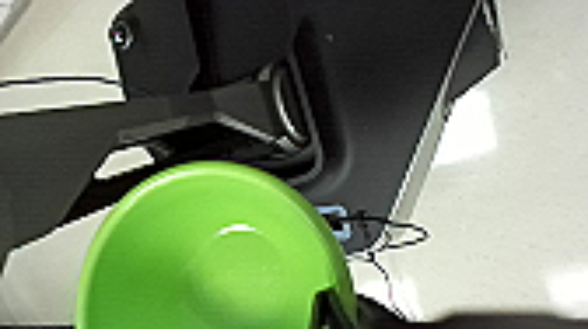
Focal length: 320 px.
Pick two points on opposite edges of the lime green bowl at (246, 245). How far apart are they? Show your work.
Actual span ≈ 12.6 cm
Edge pixels: (92, 245), (337, 245)
Apparent span = 337 − 92 = 245 px
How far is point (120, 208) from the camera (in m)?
0.165
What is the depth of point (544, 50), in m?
0.573
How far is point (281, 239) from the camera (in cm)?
17.4
